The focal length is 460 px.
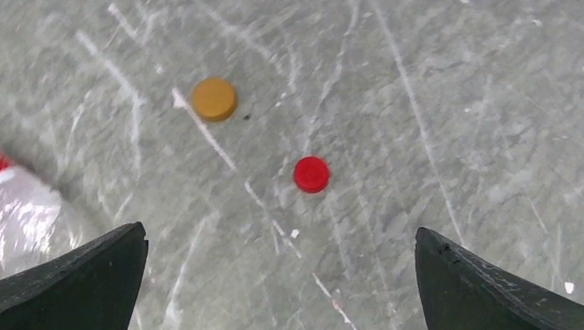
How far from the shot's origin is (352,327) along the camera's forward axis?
0.379 meters

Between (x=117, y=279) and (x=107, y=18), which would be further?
(x=107, y=18)

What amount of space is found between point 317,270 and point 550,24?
0.346m

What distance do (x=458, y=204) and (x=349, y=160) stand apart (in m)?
0.106

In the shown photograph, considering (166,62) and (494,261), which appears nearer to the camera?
(494,261)

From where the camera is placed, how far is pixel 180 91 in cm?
43.5

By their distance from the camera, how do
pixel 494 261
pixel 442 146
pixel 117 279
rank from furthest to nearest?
pixel 442 146, pixel 494 261, pixel 117 279

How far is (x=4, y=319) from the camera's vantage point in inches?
3.06

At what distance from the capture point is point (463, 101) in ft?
1.453

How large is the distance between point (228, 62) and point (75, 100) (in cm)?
14.4

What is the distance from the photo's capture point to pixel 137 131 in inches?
16.64

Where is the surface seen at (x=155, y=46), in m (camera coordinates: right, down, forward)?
(-0.131, -0.113, 0.448)

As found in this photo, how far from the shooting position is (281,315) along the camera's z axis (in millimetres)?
380

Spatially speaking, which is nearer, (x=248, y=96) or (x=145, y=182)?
(x=145, y=182)

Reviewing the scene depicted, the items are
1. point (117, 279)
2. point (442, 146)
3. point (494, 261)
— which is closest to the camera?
point (117, 279)

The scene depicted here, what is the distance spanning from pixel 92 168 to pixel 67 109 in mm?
63

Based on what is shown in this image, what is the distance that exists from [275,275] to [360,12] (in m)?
0.271

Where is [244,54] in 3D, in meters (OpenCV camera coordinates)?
(-0.046, -0.106, 0.449)

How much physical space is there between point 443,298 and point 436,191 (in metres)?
0.310

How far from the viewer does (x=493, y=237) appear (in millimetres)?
405

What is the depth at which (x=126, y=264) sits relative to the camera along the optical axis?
0.133 m

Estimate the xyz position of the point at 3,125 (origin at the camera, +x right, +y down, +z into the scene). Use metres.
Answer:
(-0.260, -0.035, 0.420)

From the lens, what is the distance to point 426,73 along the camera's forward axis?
0.450 meters
